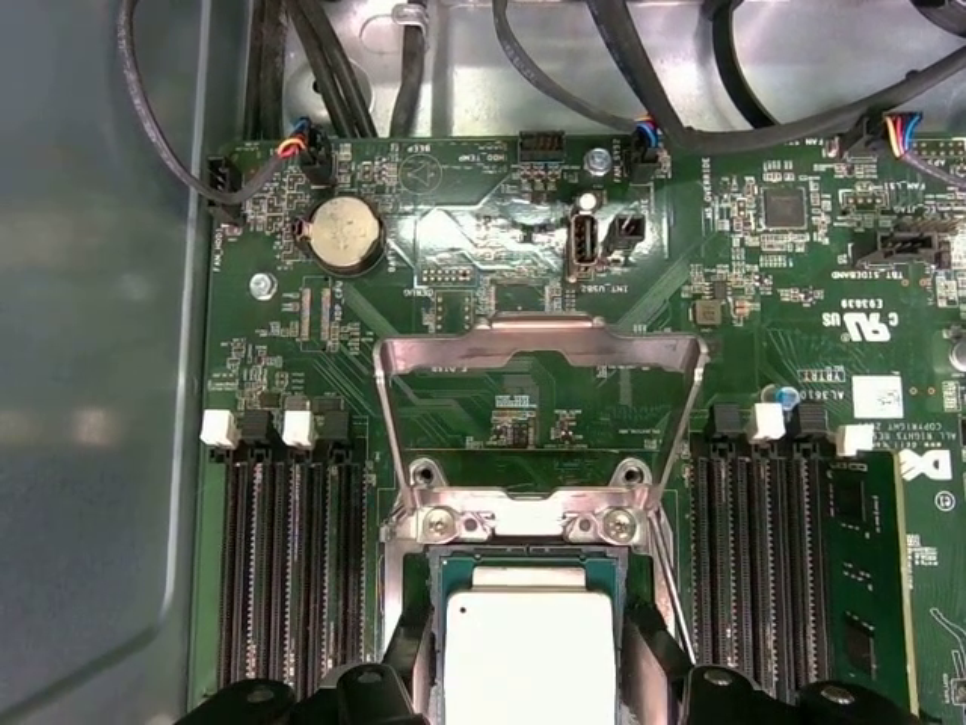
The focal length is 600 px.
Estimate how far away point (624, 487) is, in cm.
15.7
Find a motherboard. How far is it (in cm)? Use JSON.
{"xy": [809, 257], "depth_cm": 16.4}
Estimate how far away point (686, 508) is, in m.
0.157
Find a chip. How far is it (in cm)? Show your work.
Position in the image: (782, 203)
Edges: (764, 208), (805, 208)
Apparent size = 805 - 764 = 41 px
Real size ~ 1.1 cm
Distance = focal length * real size / apparent size = 600 * 1.1 / 41 = 16.1 cm
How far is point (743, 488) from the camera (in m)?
0.155
